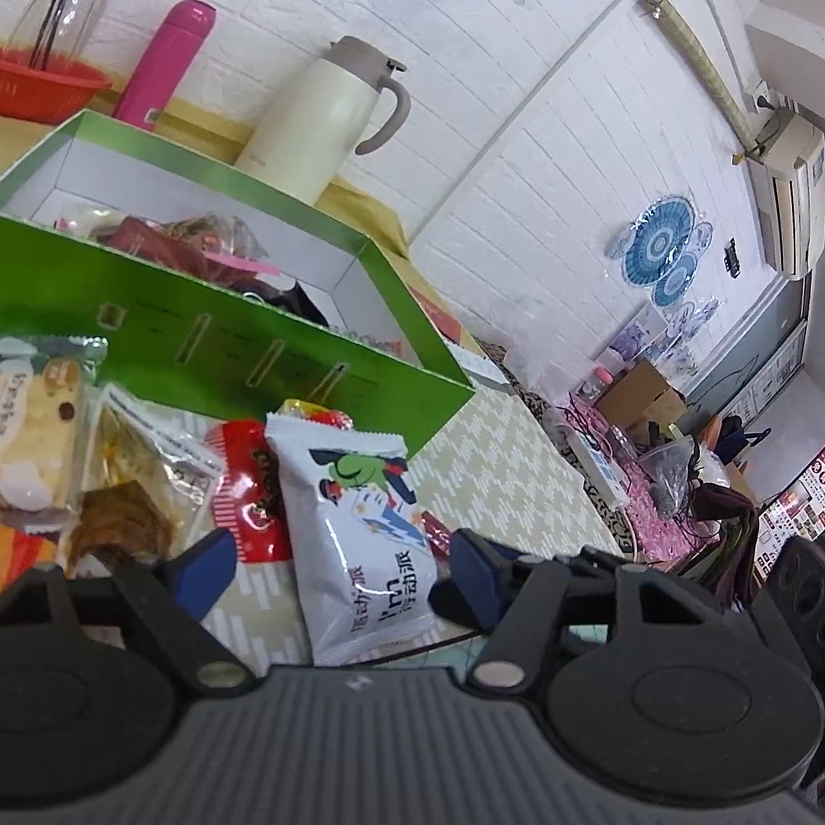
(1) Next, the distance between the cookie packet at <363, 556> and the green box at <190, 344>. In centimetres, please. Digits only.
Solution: 11.3
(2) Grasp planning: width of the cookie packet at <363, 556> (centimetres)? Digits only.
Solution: 5.5
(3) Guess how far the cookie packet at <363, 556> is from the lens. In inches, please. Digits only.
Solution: 6.8
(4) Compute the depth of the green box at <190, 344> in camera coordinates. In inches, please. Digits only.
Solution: 7.5
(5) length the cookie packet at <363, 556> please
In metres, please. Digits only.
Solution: 0.093
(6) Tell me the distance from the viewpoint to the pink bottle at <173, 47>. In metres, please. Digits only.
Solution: 0.391
